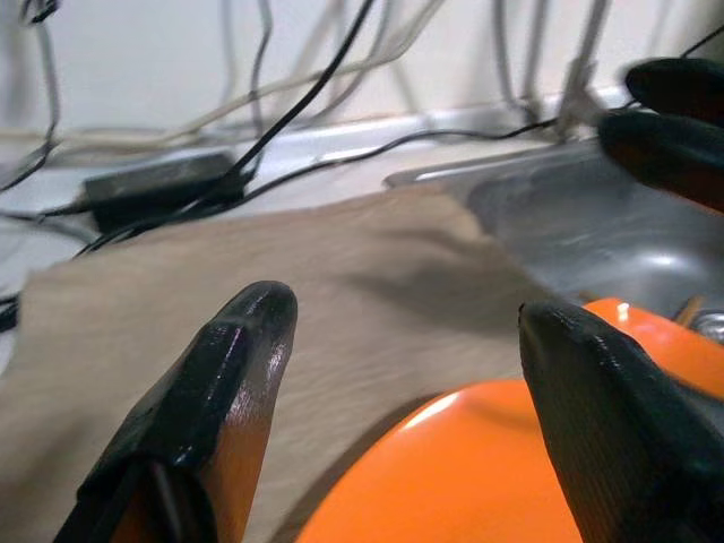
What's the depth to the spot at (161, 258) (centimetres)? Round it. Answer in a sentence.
The spot at (161, 258) lies at roughly 35 cm from the camera.
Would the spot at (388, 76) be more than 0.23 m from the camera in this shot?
yes
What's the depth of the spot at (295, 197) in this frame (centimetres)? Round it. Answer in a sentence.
The spot at (295, 197) is at a depth of 45 cm.
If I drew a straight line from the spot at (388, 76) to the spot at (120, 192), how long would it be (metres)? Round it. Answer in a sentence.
The vector from the spot at (388, 76) to the spot at (120, 192) has a length of 0.30 m.
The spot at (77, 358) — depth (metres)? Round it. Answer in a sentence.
Relative to the camera, the spot at (77, 358) sits at a depth of 0.27 m.
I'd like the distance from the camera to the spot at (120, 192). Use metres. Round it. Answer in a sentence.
The range from the camera to the spot at (120, 192) is 0.39 m.
